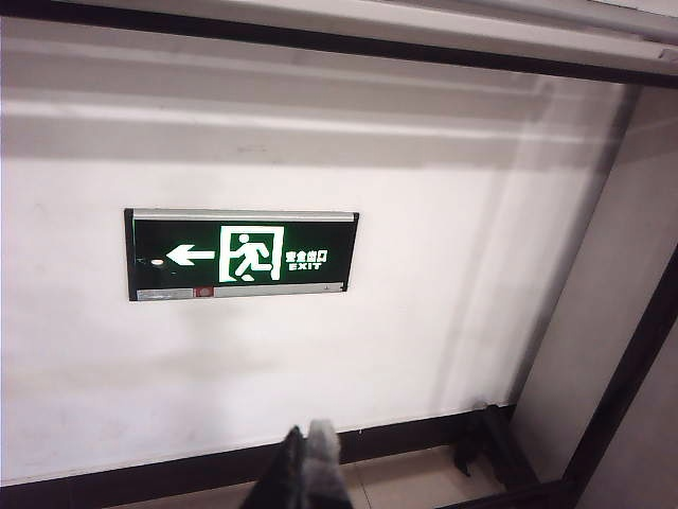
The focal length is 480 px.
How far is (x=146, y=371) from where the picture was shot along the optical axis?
0.677m

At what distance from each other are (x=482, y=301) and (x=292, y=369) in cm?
31.7

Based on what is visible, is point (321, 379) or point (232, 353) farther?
point (321, 379)

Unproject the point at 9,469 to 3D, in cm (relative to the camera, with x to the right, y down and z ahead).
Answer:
(-48.9, 31.4, 69.6)

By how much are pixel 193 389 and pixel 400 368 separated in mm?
329

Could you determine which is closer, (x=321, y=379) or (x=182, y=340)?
(x=182, y=340)

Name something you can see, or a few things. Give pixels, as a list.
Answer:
- green exit sign (241, 256)

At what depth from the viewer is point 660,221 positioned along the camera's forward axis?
0.661 metres

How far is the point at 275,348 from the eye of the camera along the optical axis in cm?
71.4

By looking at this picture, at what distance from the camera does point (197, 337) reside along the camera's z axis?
2.201ft

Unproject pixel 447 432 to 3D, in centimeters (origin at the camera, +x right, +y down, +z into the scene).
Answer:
(20.0, 35.0, 94.5)

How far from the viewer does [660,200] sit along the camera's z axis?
25.95 inches

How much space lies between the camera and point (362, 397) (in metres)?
0.809

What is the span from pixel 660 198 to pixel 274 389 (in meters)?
0.618

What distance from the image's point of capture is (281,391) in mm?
758

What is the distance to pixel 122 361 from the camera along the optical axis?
65.8 centimetres

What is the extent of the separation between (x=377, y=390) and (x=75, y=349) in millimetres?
457
